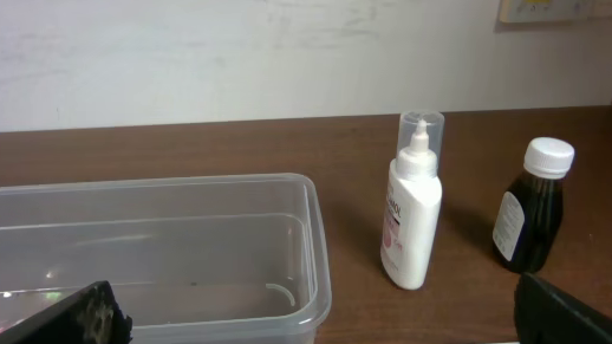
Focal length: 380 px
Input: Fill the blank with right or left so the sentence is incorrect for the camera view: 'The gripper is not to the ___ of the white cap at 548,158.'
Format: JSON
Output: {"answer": "left"}
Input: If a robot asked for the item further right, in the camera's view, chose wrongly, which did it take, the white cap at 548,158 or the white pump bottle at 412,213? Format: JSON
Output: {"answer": "the white pump bottle"}
